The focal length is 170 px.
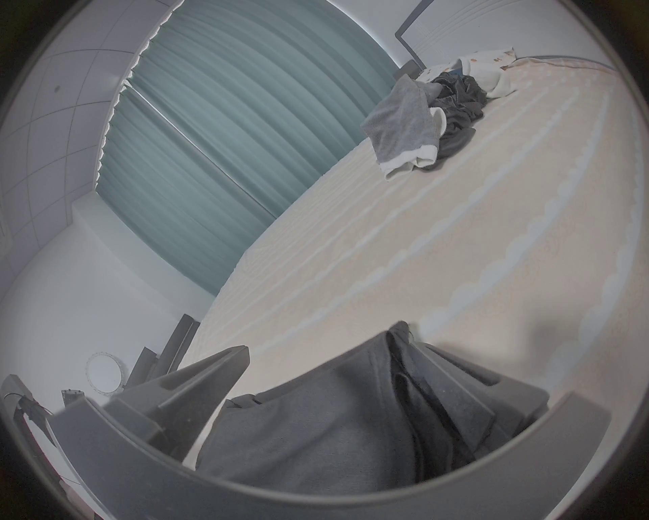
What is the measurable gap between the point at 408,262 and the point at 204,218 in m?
2.053

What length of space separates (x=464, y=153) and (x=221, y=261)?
2.310 m

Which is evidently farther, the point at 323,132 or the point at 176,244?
the point at 176,244

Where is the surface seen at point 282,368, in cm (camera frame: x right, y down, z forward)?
(-5.1, 13.1, 19.1)

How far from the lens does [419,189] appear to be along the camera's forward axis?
22.4 centimetres

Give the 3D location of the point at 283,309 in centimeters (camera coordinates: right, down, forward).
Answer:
(-7.0, 8.2, 28.7)

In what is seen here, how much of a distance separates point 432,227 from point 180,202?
2197 mm

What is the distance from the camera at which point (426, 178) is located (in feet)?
0.750

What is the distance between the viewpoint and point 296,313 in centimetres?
25.0

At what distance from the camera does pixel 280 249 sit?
0.567m

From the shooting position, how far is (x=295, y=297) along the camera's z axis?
0.284 metres

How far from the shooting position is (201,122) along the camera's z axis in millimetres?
1084

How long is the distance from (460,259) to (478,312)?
0.049 m

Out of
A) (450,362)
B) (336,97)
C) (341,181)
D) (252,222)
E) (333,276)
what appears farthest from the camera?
(252,222)

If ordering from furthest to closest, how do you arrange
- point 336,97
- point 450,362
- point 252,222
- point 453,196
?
point 252,222, point 336,97, point 453,196, point 450,362

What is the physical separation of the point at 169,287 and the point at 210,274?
0.606 meters

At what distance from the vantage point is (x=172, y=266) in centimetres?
197.4

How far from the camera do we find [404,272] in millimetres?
159

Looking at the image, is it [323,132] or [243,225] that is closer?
[323,132]

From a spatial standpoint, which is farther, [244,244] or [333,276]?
[244,244]

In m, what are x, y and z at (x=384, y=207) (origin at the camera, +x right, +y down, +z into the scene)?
(0.095, -0.083, 0.262)

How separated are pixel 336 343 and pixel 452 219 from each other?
0.557 ft

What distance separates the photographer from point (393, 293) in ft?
0.505
